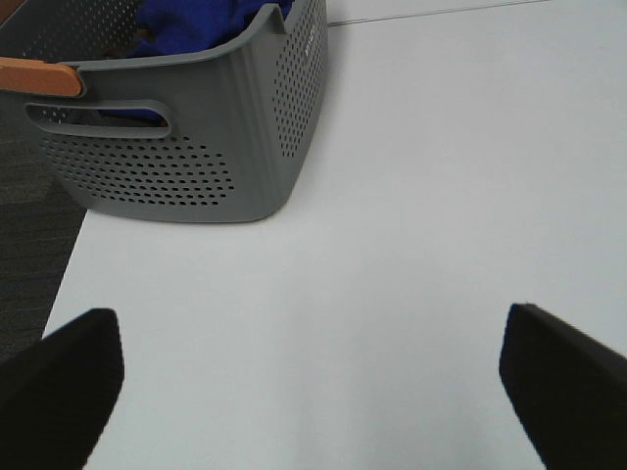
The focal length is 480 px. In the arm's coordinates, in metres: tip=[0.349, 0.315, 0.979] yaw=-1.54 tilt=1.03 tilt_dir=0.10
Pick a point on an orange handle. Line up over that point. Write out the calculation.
Orange handle: pixel (35, 75)
Where the gripper would land: below the picture
Gap right in the picture: about -0.195 m
Gap up in the picture: about 0.231 m
Picture right, in the arm's axes = (cos(yaw), sin(yaw)) = (cos(-1.54), sin(-1.54)) = (0.031, -1.000)
Picture up, in the arm's axes = (-sin(yaw), cos(yaw)) = (1.000, 0.031)
Move = gap right * picture right + gap up * picture up = -0.195 * (0.031, -1.000) + 0.231 * (1.000, 0.031) = (0.225, 0.202) m
Goal = tip + move = (0.349, 0.315) + (0.225, 0.202) = (0.574, 0.517) m
Distance to move = sqrt(0.225^2 + 0.202^2) = 0.302 m
Lined up before moving (within 0.02 m)? 0.302 >= 0.02, so no
